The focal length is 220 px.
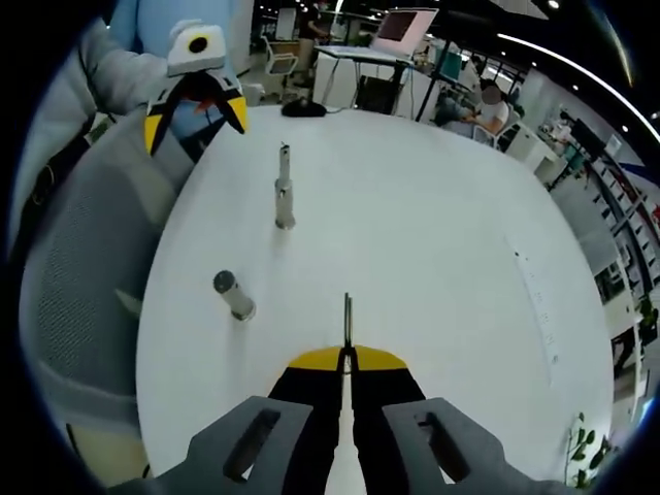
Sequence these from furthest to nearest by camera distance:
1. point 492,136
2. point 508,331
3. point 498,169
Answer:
point 492,136 > point 498,169 > point 508,331

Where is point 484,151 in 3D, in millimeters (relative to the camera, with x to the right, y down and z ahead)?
(492, -346, 579)

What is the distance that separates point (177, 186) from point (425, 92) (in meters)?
2.098

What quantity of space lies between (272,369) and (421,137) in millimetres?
585

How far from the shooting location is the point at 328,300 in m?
0.221

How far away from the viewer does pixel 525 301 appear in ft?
0.863

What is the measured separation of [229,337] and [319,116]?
1.633 ft

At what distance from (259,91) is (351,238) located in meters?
1.205

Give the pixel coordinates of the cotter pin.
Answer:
[348,315]

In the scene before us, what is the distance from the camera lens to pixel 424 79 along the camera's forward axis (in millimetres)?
1420

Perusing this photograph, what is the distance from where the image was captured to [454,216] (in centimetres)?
33.4

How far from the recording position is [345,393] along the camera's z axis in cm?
17.2

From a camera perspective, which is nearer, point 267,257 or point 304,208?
point 267,257

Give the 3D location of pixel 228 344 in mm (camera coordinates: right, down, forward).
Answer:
(-110, 91, 176)

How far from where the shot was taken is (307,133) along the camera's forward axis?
40.3cm

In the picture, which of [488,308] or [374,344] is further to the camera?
[488,308]

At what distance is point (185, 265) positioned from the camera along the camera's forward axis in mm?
209

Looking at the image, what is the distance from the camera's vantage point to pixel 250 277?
21.9 cm
